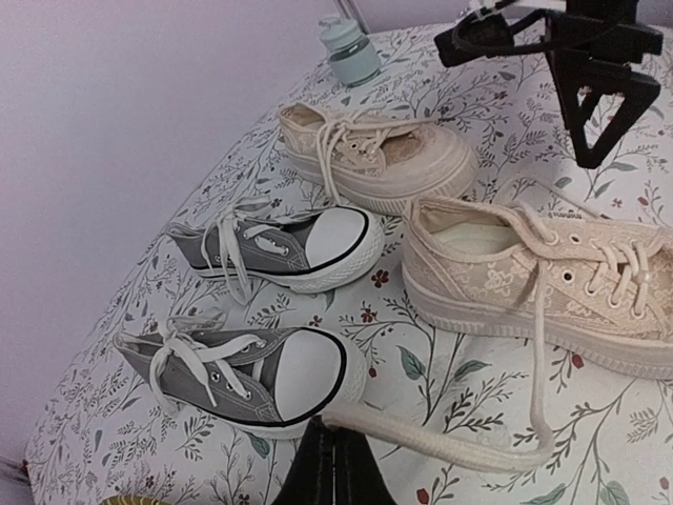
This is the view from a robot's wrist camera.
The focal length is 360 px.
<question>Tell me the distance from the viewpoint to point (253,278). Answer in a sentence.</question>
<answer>Seen from the camera, point (253,278) lies at a depth of 38.3 cm.</answer>
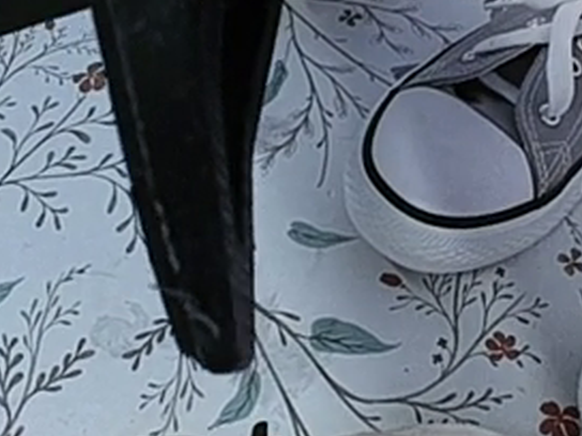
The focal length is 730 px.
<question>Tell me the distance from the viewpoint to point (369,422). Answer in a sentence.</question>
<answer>Seen from the camera, point (369,422) lies at a depth of 24.7 cm.</answer>
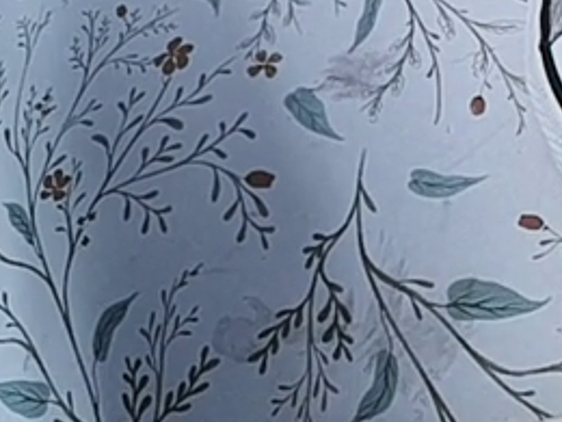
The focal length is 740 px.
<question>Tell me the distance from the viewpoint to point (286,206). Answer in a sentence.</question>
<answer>Seen from the camera, point (286,206) lies at a depth of 26.5 cm.</answer>
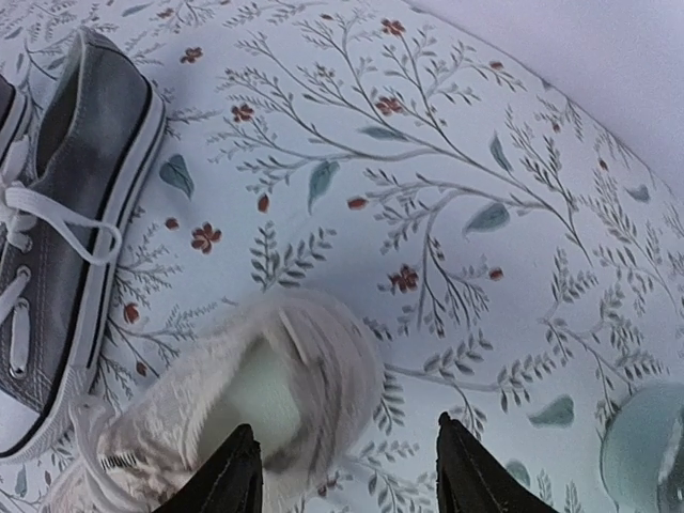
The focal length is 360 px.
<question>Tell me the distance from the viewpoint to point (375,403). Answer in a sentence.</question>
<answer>Seen from the camera, point (375,403) lies at a depth of 16.7 cm.</answer>
